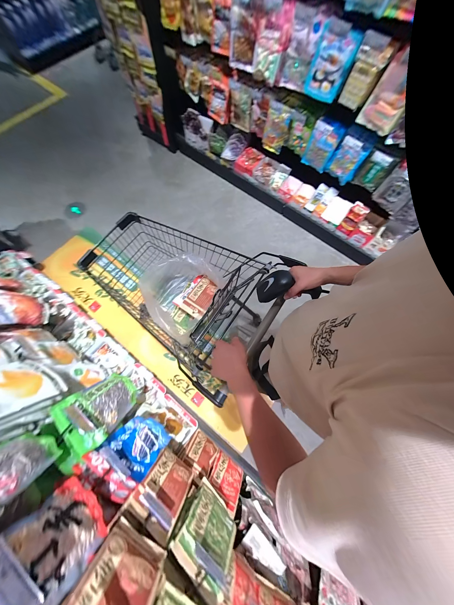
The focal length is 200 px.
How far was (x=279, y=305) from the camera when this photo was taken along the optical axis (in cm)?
55.3

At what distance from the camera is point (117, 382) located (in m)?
0.768

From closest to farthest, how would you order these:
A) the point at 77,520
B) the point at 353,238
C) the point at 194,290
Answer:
1. the point at 77,520
2. the point at 194,290
3. the point at 353,238

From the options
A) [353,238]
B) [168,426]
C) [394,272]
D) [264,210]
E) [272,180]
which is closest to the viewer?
[394,272]

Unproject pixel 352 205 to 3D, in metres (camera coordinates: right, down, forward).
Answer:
(0.919, -0.711, 1.434)

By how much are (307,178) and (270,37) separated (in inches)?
29.89

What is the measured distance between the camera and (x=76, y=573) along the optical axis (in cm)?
37.3

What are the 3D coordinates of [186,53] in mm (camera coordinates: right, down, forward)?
(-273, -1686, 1332)

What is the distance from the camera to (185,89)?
4.872 ft

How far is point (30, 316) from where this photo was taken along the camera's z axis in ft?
2.952

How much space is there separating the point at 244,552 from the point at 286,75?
7.453 feet

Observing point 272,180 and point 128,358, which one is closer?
point 128,358

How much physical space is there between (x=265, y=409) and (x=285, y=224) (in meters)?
1.717

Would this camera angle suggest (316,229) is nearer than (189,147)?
Yes

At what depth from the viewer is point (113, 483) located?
0.554 meters

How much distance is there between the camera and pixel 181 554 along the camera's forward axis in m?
0.507

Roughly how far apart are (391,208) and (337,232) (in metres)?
0.331

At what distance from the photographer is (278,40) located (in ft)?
3.223

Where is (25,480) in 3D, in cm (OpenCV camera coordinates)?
(-43.2, 38.1, 42.0)

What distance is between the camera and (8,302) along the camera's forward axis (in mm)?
853

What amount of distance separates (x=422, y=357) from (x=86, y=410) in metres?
0.845

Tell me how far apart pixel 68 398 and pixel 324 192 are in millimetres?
1897

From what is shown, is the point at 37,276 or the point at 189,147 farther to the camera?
the point at 189,147
